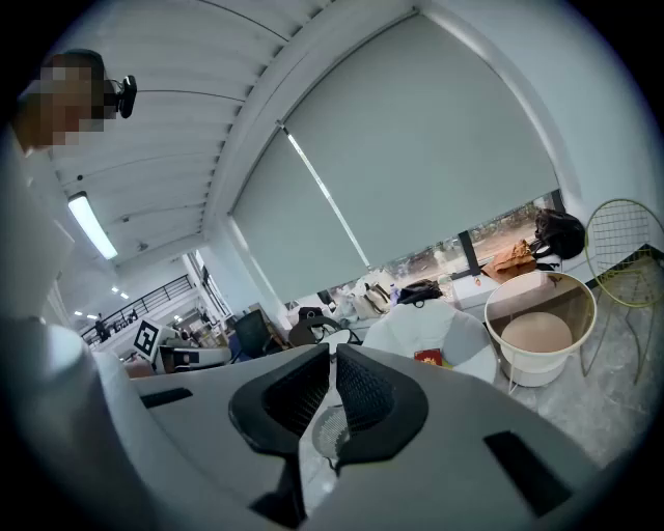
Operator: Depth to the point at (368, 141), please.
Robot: roughly 1.00m
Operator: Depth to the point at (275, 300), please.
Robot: roughly 2.46m
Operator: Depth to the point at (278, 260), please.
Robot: roughly 2.08m
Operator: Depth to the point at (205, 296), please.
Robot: roughly 4.87m
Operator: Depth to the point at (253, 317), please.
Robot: roughly 1.76m
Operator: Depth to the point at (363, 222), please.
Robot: roughly 1.30m
